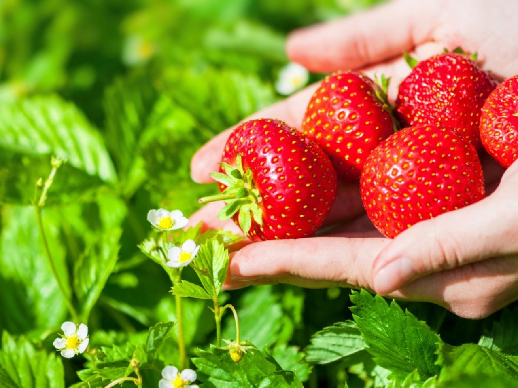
How wide is the strawberry seen at (274, 181) where the fingers would close on it? Reply in plain English.
About 0.037 m.
How wide is the strawberry calyx seen at (238, 195) where the fingers would close on it? Reply in plain English.
About 0.023 m.
Estimate the physical length of the white strawberry flower seen at (166, 219) from the picture. Reply in plain English.
I'd guess 0.014 m.
How far does the camera sit from the strawberry seen at (274, 181)? Reply in plain English.
The strawberry seen at (274, 181) sits about 0.281 m away.
The strawberry leaf seen at (395, 336) is how far from the camera? Reply in plain English.
It's 0.267 m away.
